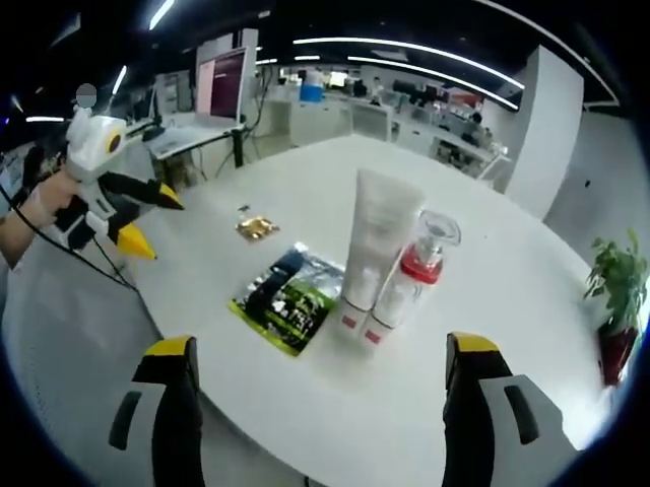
How far does the camera sit from the spot at (x=468, y=96)? Answer in mm.
Answer:
2996 mm
How far does the camera sit from the spot at (x=159, y=283)? Answer in mm.
Answer:
270 mm
How far does the camera sit from the spot at (x=171, y=232)? Answer in mm.
Answer:
360 mm
How far does the camera sit from the spot at (x=289, y=249)? Answer in mm.
Answer:
359 mm
How far does the camera sit from the spot at (x=308, y=138)? Answer in mm.
Answer:
2637 mm
How far does the camera sit from the spot at (x=332, y=347)? Answer in mm.
Answer:
237 mm
